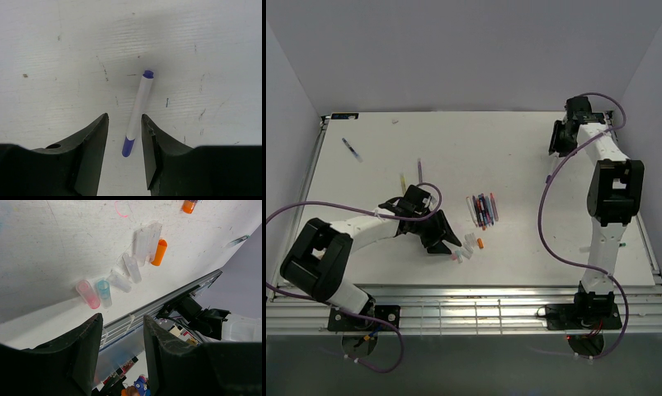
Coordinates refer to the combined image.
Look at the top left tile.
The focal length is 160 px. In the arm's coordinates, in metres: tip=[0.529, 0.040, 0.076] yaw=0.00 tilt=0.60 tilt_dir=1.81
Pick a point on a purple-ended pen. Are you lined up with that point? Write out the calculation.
Purple-ended pen: at (138, 107)
Going straight down, the gripper lands at: (133, 100)
Error right in the picture ≈ 0.008 m
Error up in the picture ≈ -0.008 m
Picture right, in the arm's axes = (cos(yaw), sin(yaw)) = (cos(0.00), sin(0.00)) = (1.000, 0.000)
Picture up, in the arm's axes = (-sin(yaw), cos(yaw)) = (0.000, 1.000)
Move = error right × picture right + error up × picture up = 0.008 × (1.000, 0.000) + (-0.008) × (0.000, 1.000) = (0.008, -0.008) m
Target = tip + move = (0.529, 0.040) + (0.008, -0.008) = (0.537, 0.032) m
Length of the move = √(0.008² + (-0.008)²) = 0.011 m
Lined up (within 0.02 m)? 0.011 < 0.02, so yes
